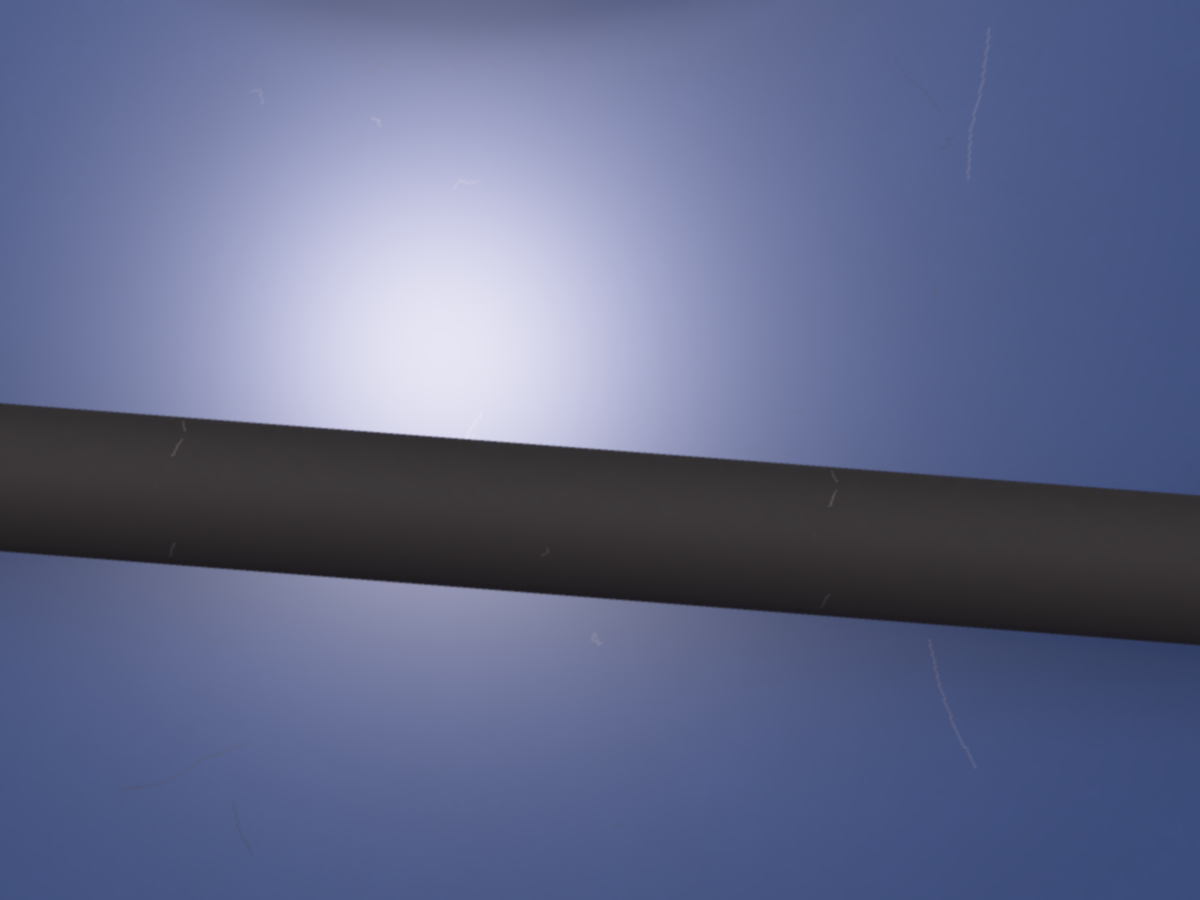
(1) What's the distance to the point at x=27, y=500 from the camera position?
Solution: Seen from the camera, the point at x=27, y=500 lies at a depth of 18.1 inches.
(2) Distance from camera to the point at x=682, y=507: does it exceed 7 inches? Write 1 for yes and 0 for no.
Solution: 1
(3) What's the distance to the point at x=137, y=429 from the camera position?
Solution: The distance from the camera to the point at x=137, y=429 is 18.3 inches.
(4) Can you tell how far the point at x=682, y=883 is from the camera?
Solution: From the viewpoint of this photo, the point at x=682, y=883 is 18.8 inches away.
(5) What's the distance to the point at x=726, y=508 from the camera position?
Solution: Measured from the camera, the point at x=726, y=508 is 18.0 inches away.
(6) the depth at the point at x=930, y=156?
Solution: The photo places the point at x=930, y=156 at a depth of 19.2 inches.
